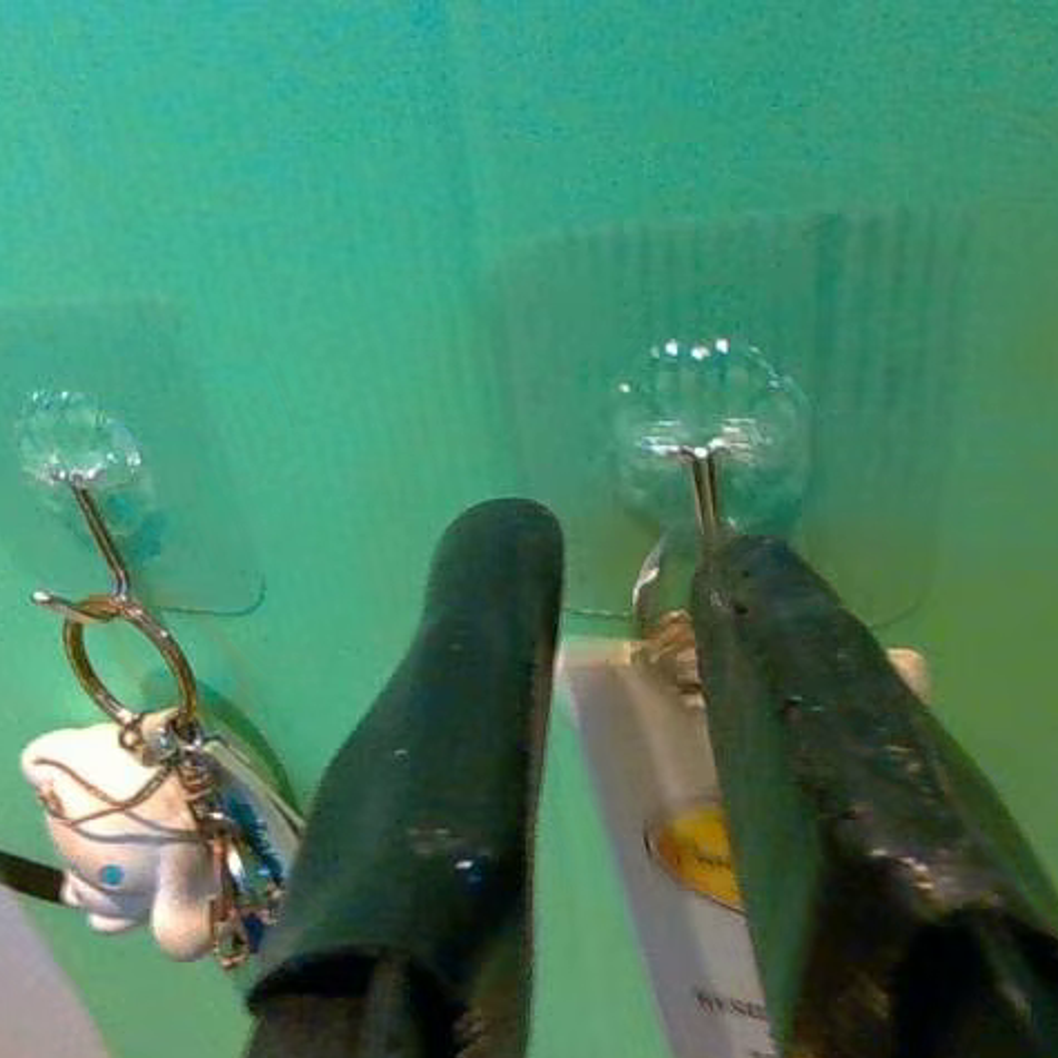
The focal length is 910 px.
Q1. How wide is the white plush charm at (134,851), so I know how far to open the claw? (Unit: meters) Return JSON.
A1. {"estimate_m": 0.025}

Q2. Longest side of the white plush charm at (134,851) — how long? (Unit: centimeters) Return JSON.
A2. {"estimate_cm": 4.3}

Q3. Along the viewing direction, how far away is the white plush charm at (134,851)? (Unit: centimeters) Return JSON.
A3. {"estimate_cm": 16.3}

